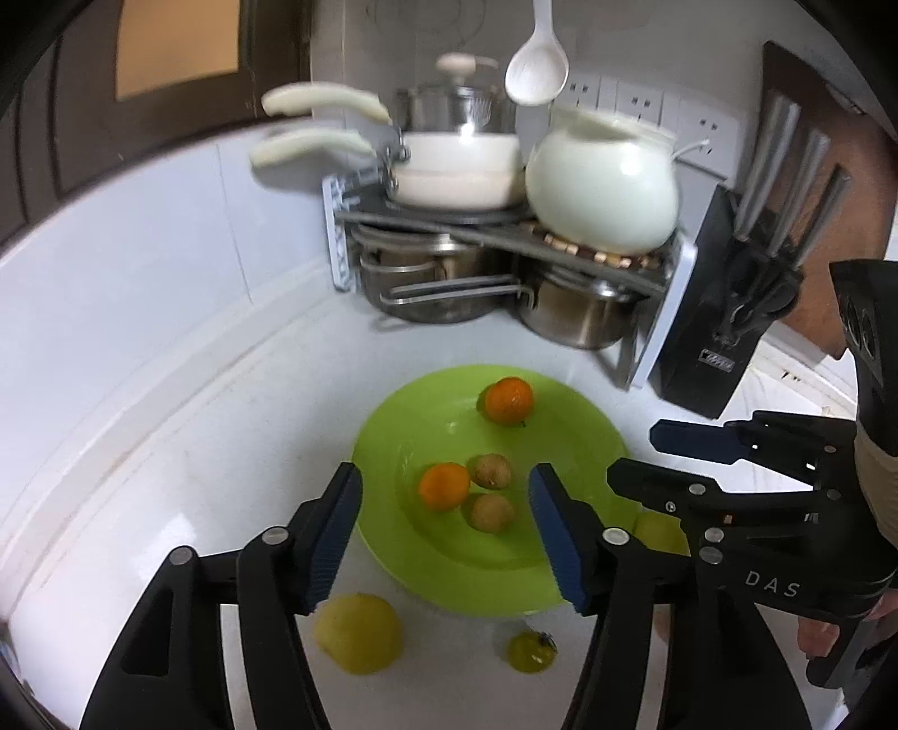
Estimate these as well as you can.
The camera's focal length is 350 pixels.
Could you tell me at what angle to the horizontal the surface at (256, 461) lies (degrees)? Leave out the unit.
0
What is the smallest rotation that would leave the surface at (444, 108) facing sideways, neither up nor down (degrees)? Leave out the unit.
6
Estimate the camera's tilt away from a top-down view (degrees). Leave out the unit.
50
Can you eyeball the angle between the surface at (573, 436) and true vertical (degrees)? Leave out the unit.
68
